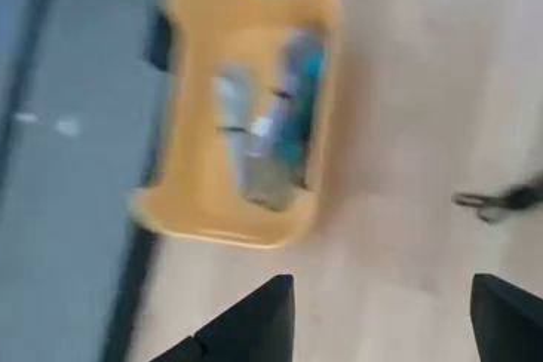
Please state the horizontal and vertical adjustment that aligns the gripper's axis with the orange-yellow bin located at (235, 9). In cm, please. To center the orange-yellow bin located at (235, 9) on the tool axis, the gripper moves 9.8 cm left and 7.4 cm up.
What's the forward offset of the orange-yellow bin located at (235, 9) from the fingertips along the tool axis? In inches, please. Approximately 13.5 in.
